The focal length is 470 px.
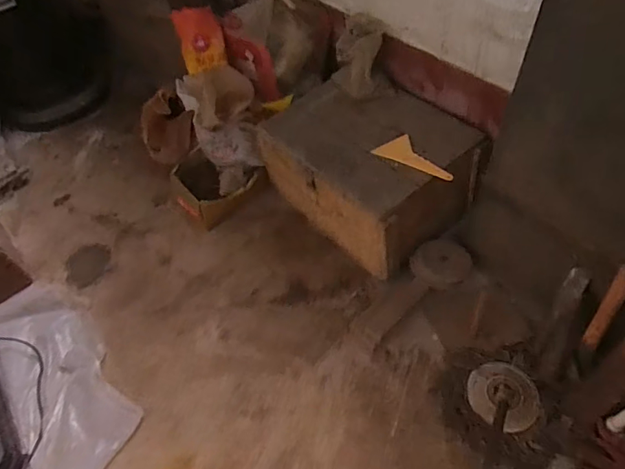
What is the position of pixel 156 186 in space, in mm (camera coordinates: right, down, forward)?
(-530, -164, 1615)

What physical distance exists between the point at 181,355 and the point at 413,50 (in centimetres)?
103.1

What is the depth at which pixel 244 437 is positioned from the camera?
1.109 m

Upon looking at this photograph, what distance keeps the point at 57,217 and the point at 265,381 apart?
95.3cm

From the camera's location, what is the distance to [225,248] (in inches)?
57.35

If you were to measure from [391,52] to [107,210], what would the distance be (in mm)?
1064

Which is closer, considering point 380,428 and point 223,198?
point 380,428

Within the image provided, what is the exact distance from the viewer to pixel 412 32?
1.238 m

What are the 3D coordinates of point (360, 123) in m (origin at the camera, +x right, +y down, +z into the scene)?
(0.136, -0.313, 1.319)

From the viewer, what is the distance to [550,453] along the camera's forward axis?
38.82 inches

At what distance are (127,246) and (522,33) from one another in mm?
1261

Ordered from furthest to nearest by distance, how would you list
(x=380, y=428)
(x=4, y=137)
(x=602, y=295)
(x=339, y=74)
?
(x=4, y=137) → (x=339, y=74) → (x=380, y=428) → (x=602, y=295)

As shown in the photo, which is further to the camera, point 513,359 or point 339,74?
point 339,74

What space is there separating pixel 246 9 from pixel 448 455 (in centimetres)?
131.3

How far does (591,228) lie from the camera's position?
38.34 inches

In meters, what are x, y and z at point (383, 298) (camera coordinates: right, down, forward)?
(0.192, 0.171, 1.261)

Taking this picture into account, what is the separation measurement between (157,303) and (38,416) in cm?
39.6

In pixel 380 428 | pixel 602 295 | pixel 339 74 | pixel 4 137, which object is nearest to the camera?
pixel 602 295

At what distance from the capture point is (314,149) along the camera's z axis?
1280 mm

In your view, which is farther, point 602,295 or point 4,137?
point 4,137

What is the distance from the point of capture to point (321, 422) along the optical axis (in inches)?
43.87

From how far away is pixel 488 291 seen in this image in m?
1.210

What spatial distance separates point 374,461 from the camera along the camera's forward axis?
41.14 inches
